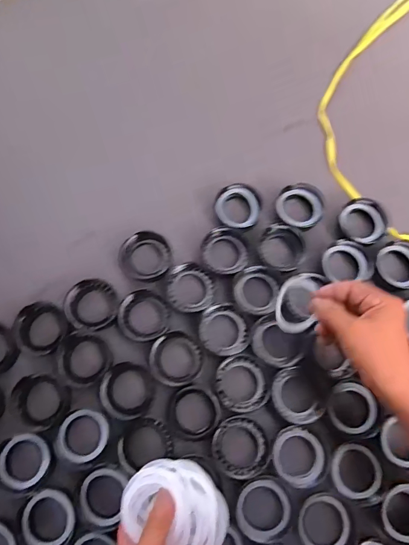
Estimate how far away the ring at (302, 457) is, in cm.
47.6
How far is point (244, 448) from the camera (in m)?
0.477
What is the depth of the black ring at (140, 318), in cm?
52.2
